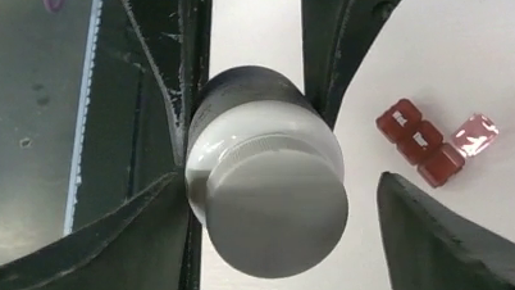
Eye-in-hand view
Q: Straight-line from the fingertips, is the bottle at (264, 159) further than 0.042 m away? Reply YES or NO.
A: NO
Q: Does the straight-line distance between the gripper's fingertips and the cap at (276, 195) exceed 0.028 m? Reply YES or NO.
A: NO
